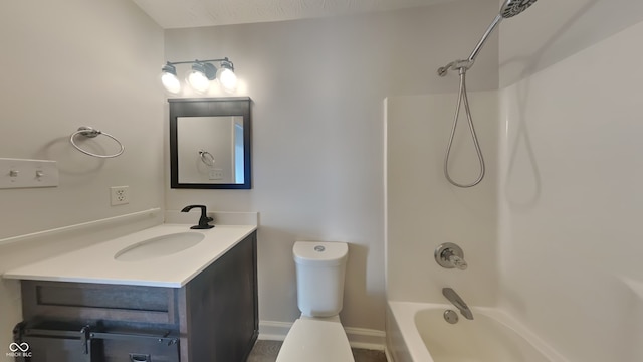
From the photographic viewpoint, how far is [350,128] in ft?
4.80

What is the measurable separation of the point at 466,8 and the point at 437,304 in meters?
1.90

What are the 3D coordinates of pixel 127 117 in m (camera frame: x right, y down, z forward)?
(-1.19, -0.39, 1.28)

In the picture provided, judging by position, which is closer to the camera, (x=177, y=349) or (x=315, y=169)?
(x=177, y=349)

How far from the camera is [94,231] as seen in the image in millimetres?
1104

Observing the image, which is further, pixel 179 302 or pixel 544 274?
pixel 544 274

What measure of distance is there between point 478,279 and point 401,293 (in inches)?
19.1

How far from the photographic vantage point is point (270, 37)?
58.8 inches

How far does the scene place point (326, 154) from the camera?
148cm

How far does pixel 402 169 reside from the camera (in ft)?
4.45

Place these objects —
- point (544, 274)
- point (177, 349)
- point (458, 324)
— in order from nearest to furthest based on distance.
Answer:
point (177, 349) → point (544, 274) → point (458, 324)

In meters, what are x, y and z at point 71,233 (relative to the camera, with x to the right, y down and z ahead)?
(-1.19, 0.25, 1.00)

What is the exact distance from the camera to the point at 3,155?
795 millimetres

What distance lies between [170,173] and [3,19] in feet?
3.08

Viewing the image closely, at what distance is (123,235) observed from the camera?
49.5 inches

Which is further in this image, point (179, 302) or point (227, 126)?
point (227, 126)

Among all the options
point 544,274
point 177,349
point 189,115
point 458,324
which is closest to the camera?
point 177,349

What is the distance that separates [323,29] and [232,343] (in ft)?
6.64

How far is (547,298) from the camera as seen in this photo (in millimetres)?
1016

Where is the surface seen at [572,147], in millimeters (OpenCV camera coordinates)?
(1081, -145, 909)

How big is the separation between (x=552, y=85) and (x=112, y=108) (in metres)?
2.28

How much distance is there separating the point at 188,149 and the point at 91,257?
32.5 inches

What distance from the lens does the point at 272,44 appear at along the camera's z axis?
4.91 feet
